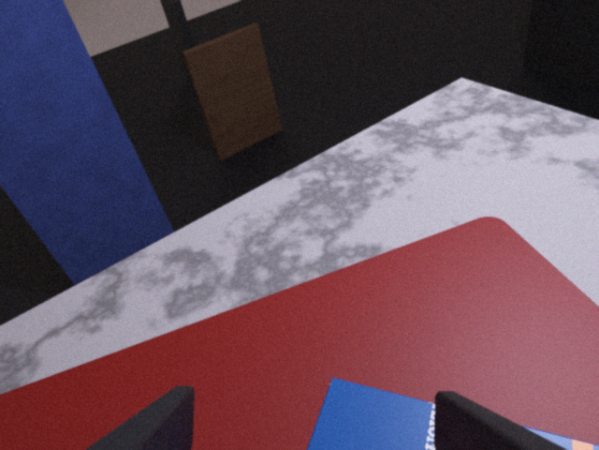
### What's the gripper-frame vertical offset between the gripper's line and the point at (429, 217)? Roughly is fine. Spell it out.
up by sixty-six millimetres

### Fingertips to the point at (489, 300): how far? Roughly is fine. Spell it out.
two hundred eighteen millimetres

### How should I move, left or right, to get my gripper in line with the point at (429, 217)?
right

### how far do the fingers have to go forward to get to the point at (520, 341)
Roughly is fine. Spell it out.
one hundred forty-nine millimetres

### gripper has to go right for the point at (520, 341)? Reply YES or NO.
YES

